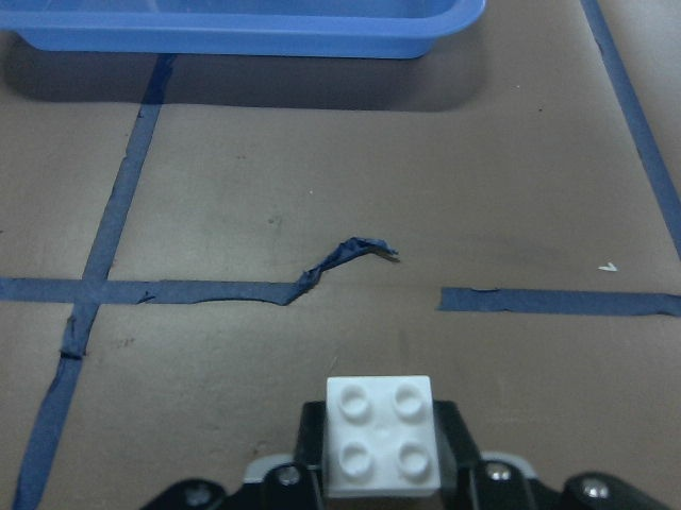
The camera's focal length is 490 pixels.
point (300, 159) depth value: 23 centimetres
point (295, 483) depth value: 11 centimetres
farther from viewpoint point (180, 289) vs point (596, 168): point (596, 168)
front-most of point (184, 107), point (533, 253): point (533, 253)
